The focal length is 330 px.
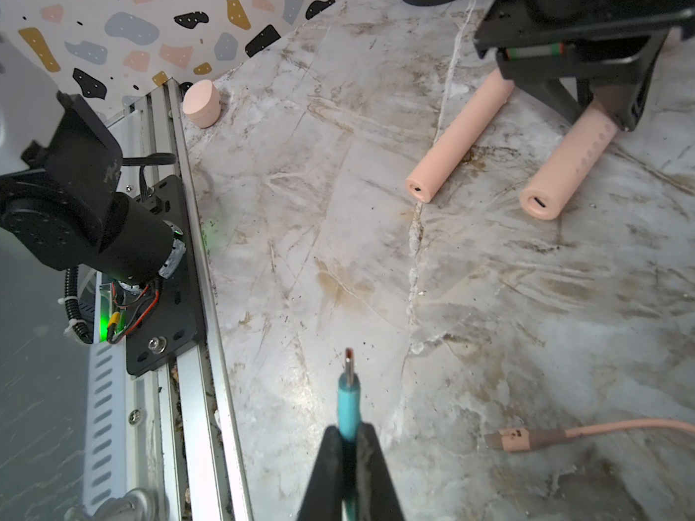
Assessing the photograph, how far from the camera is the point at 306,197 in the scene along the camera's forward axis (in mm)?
307

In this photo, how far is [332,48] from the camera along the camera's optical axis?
39.8cm

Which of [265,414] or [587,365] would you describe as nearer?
[587,365]

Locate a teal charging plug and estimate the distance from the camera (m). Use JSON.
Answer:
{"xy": [348, 396], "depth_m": 0.086}

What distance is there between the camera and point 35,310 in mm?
359

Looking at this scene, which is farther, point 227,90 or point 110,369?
point 227,90

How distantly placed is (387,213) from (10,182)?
239mm

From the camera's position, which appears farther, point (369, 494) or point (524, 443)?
point (524, 443)

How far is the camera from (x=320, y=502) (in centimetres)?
6.8

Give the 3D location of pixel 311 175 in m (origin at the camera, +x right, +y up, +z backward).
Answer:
(-0.034, 0.076, -0.318)

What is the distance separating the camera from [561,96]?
0.687 feet

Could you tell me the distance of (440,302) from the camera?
225mm

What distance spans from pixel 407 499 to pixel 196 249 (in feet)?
0.861

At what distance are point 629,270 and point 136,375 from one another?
36.0cm

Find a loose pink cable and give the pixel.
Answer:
[552, 437]

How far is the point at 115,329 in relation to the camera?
11.74 inches

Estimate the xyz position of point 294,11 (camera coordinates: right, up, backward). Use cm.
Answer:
(-7.9, 35.0, -49.6)

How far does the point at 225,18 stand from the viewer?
47.2 centimetres

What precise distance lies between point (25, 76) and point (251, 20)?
373mm
